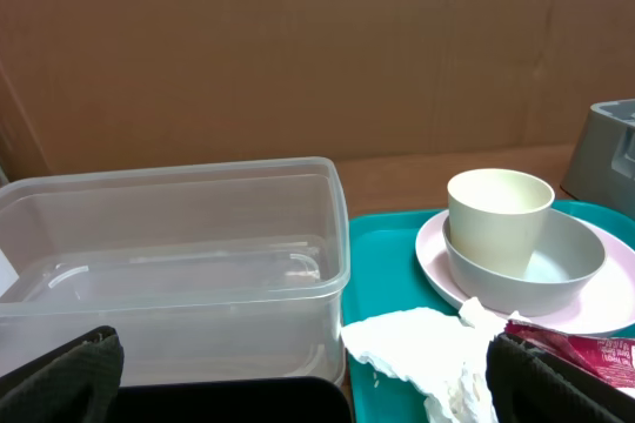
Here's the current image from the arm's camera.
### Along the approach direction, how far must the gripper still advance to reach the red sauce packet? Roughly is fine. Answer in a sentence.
Only counting the approach direction, the red sauce packet is forward of the fingertip plane by 4 inches.

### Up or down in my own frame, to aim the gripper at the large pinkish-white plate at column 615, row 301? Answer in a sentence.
In gripper coordinates, the vertical direction toward the large pinkish-white plate at column 615, row 301 is down.

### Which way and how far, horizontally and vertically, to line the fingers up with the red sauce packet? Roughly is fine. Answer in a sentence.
For the TCP to aim directly at the red sauce packet, the required in-plane correction is 8 inches right and 5 inches down.

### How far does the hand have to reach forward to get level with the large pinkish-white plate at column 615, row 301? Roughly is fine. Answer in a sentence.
Only counting the approach direction, the large pinkish-white plate at column 615, row 301 is forward of the fingertip plane by 7 inches.

